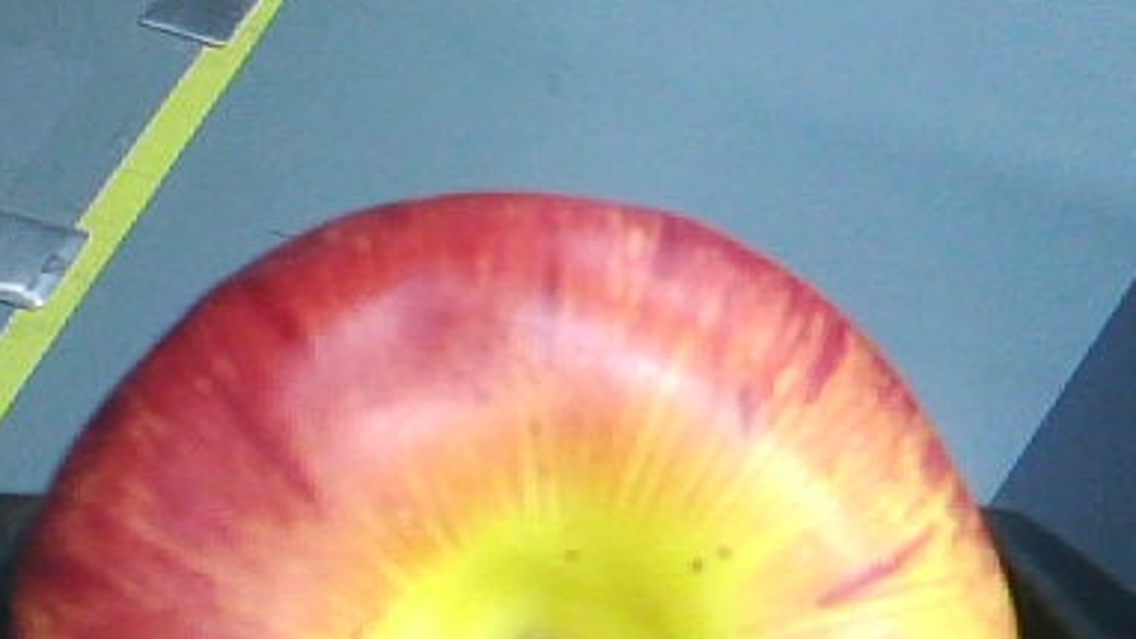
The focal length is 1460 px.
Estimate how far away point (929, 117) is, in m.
1.846
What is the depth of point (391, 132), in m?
1.777
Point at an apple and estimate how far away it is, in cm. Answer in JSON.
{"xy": [512, 616], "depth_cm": 9.8}
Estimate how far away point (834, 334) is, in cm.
11.0
